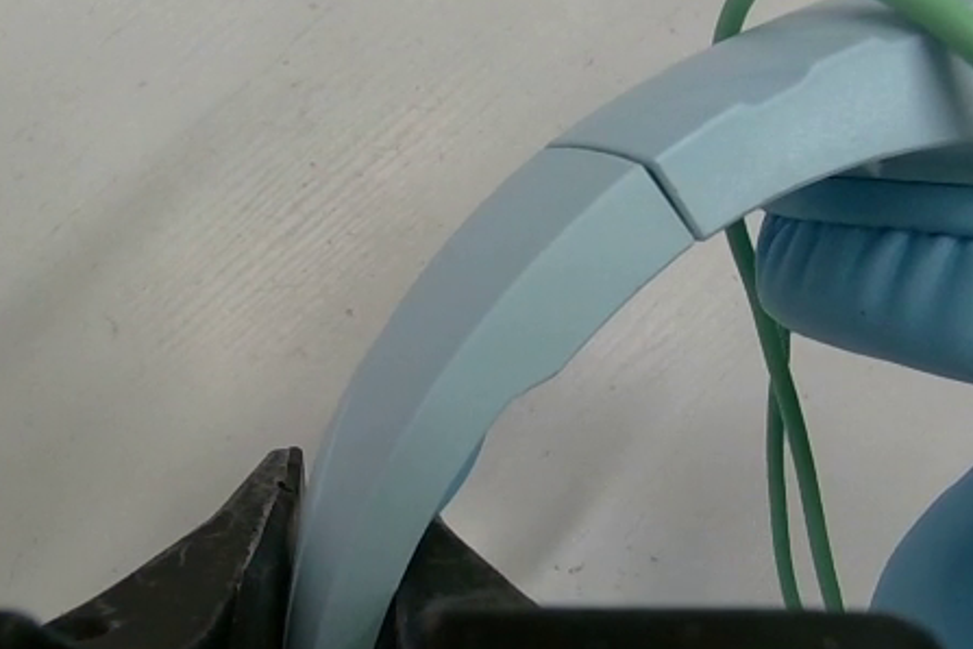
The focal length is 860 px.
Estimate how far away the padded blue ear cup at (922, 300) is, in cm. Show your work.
Physical size: about 2.1 cm
Endpoints: (918, 366), (931, 186)
Size in pixels = sqrt((931 - 918)^2 + (366 - 186)^2) = 180 px
Depth = focal length * physical size / size in pixels = 860 * 2.1 / 180 = 10.0 cm
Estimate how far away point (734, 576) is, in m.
0.35
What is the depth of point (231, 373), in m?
0.32
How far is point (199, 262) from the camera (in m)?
0.32
